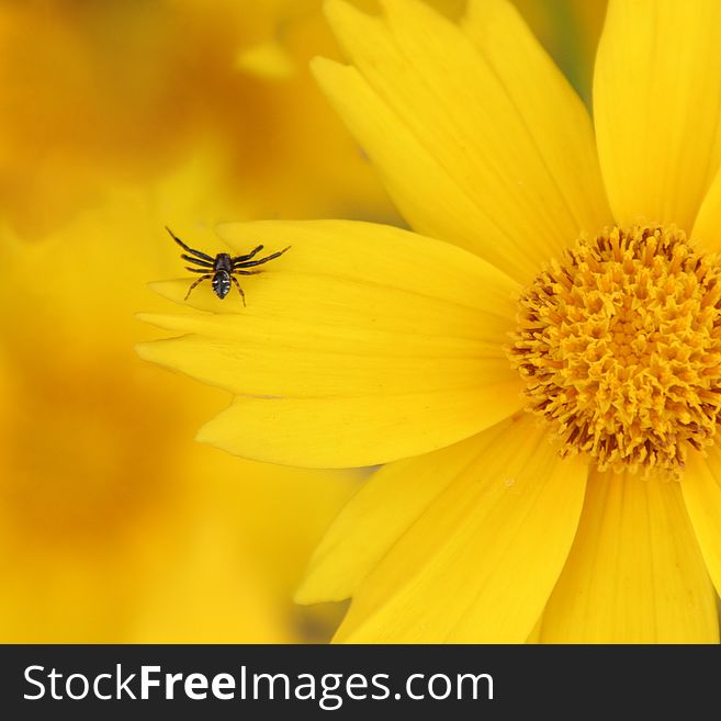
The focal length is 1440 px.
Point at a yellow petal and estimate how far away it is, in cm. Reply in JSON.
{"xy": [349, 347], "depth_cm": 8.1}
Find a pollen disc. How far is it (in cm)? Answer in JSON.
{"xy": [634, 348], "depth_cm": 7.9}
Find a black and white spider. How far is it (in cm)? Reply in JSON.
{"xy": [222, 267], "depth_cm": 8.1}
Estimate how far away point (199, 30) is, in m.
0.099
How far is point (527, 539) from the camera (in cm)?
8.1
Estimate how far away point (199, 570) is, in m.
0.096
